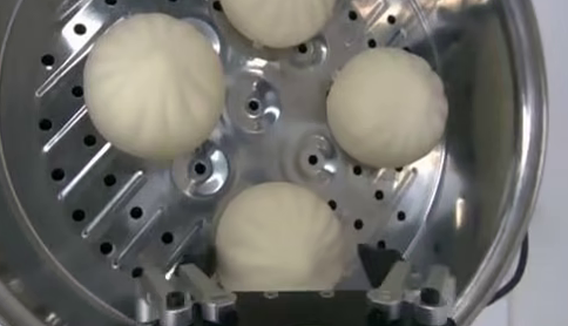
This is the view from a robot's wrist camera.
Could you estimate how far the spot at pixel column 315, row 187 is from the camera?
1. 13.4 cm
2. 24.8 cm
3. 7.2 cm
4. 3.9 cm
2.
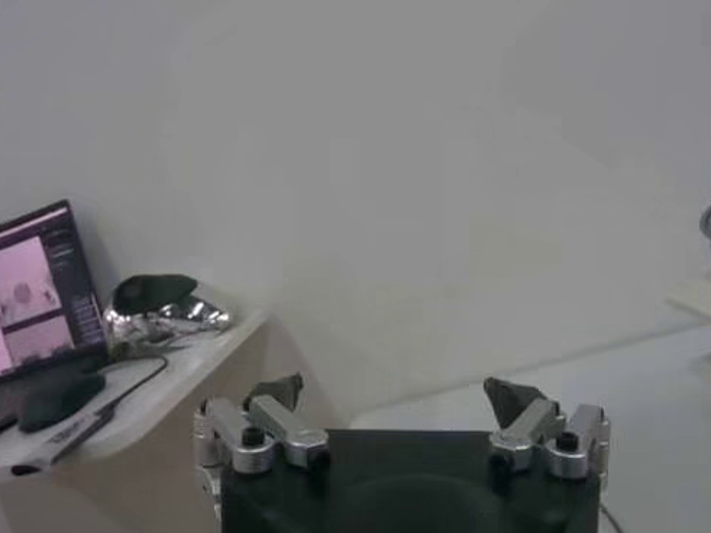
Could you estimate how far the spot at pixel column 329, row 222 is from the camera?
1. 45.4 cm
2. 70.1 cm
2.
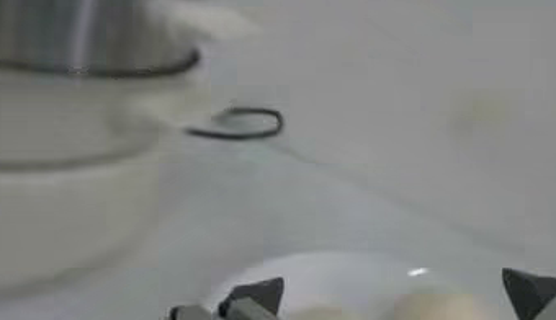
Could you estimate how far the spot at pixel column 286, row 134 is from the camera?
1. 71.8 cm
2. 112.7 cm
1.
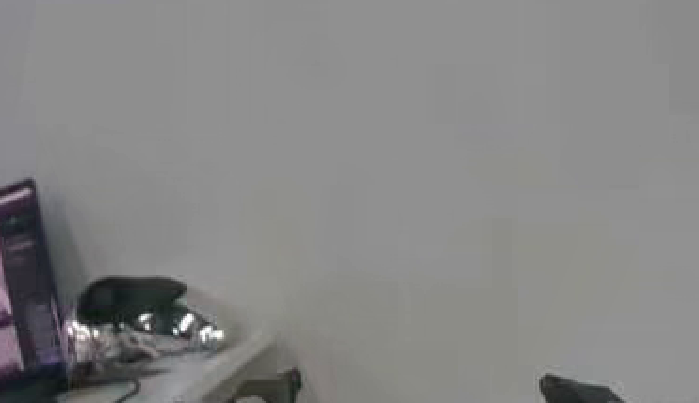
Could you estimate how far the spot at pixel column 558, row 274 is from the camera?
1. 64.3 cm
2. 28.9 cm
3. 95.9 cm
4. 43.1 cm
1.
